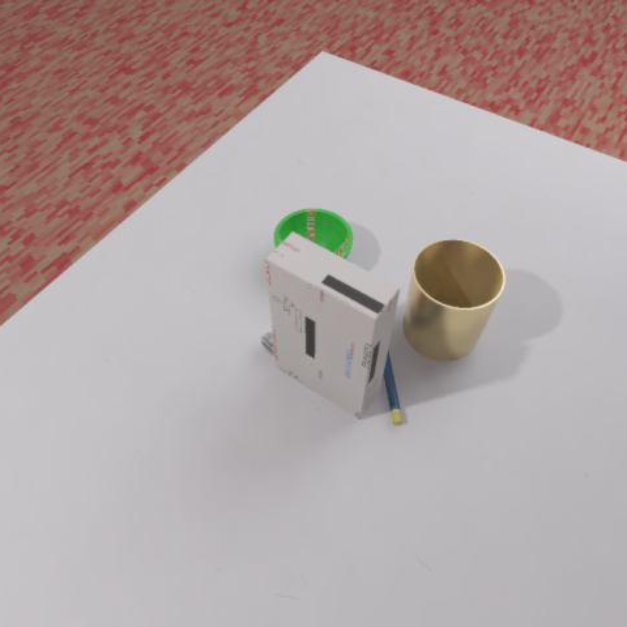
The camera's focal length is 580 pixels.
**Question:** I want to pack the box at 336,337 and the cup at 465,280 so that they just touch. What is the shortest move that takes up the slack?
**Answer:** 58 mm.

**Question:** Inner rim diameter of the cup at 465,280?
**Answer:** 79 mm.

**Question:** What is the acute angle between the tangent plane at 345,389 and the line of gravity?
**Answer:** 0°.

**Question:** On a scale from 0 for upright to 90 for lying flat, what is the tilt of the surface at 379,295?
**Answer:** 90°.

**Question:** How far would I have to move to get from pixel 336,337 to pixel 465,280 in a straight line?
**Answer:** 190 mm.

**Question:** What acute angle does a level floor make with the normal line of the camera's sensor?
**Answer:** 55°.

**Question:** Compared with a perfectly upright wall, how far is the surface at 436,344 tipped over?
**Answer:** 2°.

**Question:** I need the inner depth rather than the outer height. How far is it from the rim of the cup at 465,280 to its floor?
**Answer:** 84 mm.

